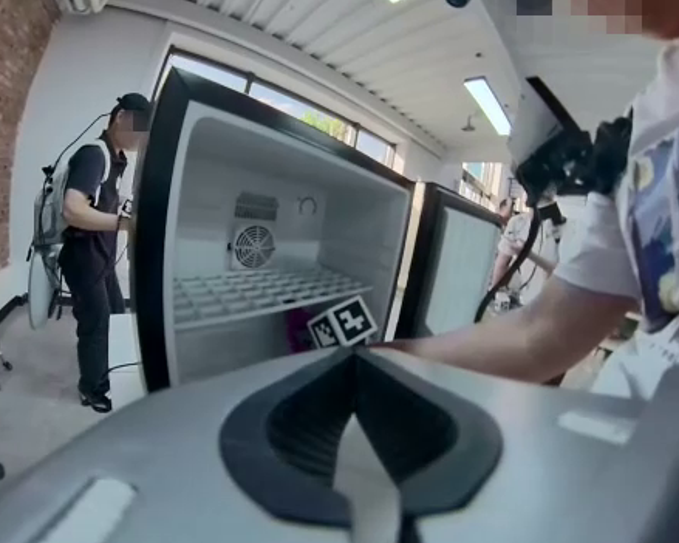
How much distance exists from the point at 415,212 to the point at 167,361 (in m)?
0.386

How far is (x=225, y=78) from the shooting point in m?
1.782

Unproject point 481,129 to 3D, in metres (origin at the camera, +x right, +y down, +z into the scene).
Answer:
(2.121, -2.058, 2.706)

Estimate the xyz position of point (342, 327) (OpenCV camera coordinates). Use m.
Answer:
(0.004, 0.085, 0.357)

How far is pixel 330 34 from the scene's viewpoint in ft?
4.893

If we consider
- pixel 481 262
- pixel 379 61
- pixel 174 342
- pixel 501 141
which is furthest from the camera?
pixel 501 141

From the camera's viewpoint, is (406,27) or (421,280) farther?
(406,27)

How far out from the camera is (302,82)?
2049 millimetres

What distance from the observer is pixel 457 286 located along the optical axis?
0.484m

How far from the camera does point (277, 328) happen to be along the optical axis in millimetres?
522

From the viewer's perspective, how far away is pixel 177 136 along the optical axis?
0.414 feet

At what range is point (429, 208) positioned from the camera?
357mm

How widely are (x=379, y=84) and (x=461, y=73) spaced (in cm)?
99.3

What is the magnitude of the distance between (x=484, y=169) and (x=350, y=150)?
14.914 feet

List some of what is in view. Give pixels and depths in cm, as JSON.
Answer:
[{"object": "fridge", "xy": [266, 265], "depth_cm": 43.8}]

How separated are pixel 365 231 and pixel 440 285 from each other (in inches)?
6.81

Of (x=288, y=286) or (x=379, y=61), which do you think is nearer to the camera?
(x=288, y=286)

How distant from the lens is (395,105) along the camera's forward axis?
270.4 cm
